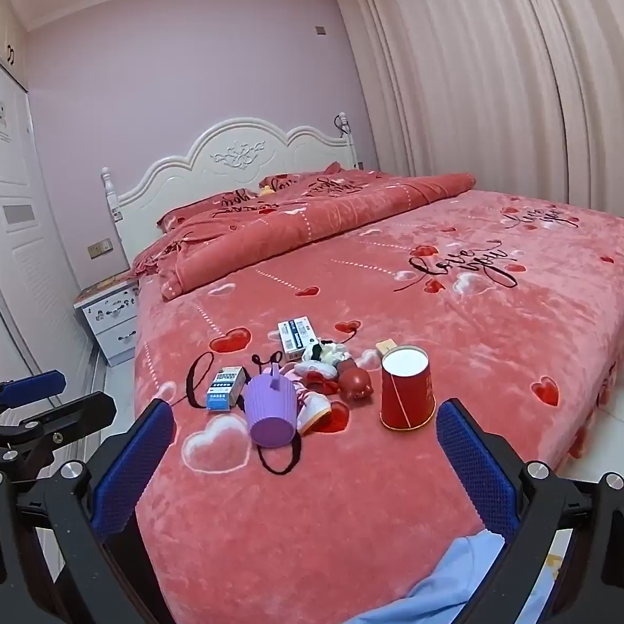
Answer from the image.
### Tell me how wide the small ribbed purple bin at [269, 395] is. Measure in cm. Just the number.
6.2

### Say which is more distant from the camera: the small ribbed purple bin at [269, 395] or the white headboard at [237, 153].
white headboard

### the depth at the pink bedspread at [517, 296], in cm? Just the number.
52.8

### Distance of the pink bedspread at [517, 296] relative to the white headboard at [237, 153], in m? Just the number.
2.049

